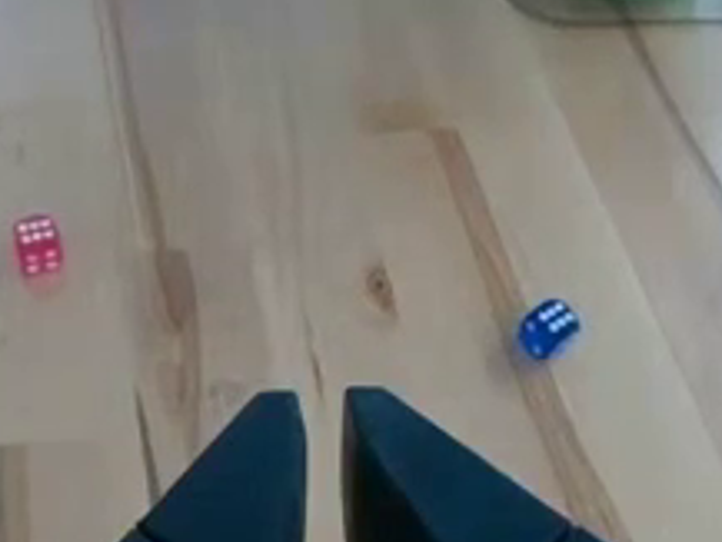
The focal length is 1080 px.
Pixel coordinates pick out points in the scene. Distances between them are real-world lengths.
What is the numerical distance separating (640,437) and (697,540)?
3.5 centimetres

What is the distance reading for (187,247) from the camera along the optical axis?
0.354m

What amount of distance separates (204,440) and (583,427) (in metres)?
0.118

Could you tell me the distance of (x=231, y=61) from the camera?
40.9 cm

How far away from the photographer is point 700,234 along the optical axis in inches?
15.90

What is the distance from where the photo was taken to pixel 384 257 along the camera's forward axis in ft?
1.208

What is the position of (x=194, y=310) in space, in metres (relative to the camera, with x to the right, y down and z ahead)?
(-0.053, 0.012, 0.340)

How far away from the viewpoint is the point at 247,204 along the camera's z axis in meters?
0.369

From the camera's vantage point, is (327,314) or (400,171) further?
(400,171)

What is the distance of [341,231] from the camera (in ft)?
1.216

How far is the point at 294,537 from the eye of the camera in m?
0.077

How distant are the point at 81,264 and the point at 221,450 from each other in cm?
26.3

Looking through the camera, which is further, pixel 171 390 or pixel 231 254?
pixel 231 254

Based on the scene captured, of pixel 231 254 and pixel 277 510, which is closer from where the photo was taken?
pixel 277 510

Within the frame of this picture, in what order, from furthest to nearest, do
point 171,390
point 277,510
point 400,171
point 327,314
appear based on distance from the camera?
point 400,171
point 327,314
point 171,390
point 277,510

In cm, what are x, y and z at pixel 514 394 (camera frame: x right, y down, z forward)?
(4.6, 3.8, 34.6)

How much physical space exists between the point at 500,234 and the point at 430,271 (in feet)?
0.106

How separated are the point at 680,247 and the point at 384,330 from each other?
0.387ft

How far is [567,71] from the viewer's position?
44.3cm

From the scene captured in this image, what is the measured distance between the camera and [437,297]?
0.362m

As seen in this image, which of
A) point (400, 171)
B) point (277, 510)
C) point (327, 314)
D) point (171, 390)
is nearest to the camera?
point (277, 510)

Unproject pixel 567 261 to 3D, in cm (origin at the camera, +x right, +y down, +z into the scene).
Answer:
(6.9, -0.3, 38.4)
